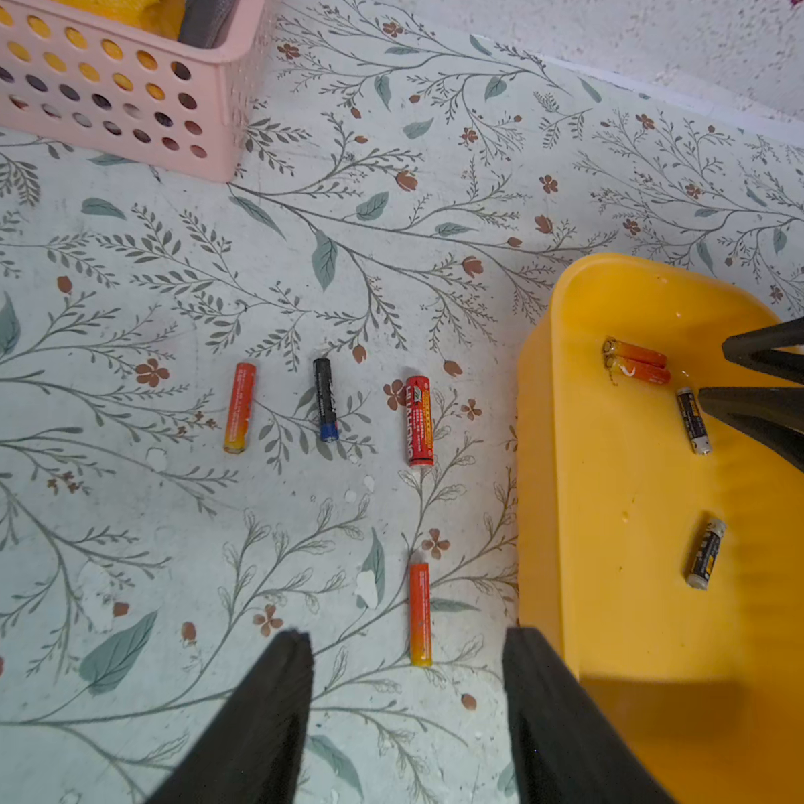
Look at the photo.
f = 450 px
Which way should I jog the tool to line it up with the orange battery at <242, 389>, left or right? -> left
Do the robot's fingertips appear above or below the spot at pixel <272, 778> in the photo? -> Above
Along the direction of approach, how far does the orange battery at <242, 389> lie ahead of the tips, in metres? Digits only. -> 0.143
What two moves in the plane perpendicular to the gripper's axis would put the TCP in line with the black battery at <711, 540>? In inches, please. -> 6.7 right and 4.0 down
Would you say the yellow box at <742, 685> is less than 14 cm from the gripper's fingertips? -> No
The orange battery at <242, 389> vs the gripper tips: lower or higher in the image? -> Higher
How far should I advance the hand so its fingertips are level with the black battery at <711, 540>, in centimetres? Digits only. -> 13.7
